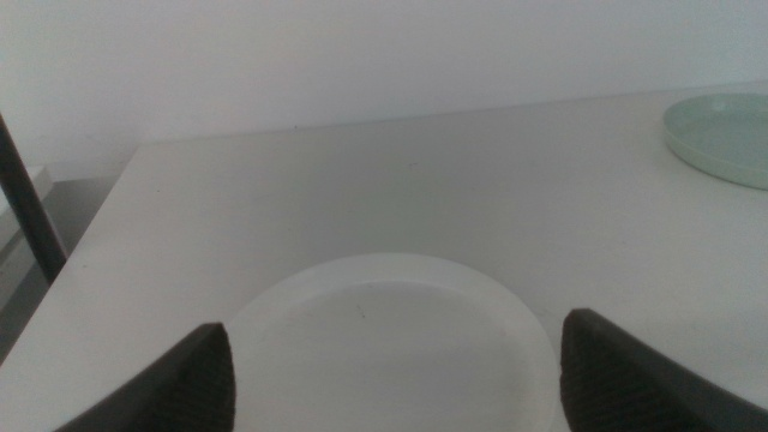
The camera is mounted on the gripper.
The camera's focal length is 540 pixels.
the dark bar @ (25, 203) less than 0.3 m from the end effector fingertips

no

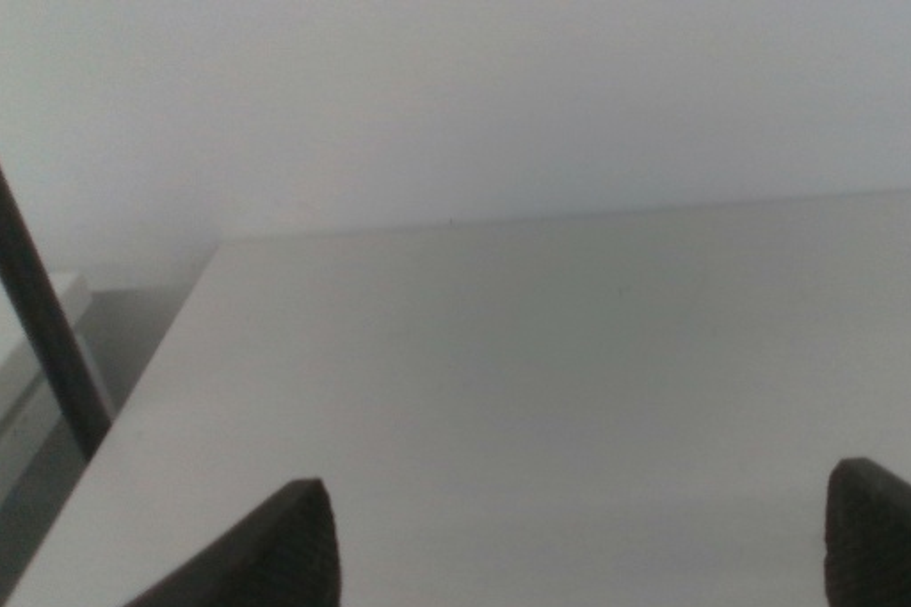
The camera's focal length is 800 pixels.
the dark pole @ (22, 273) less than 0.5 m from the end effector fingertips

yes

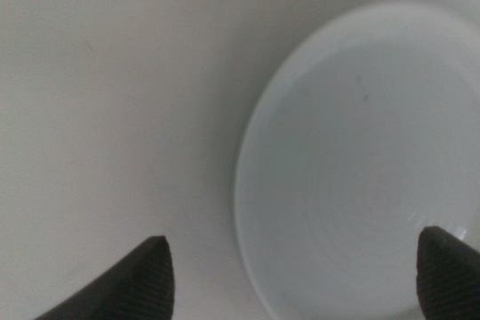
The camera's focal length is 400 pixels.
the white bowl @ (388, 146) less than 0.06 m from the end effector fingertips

no

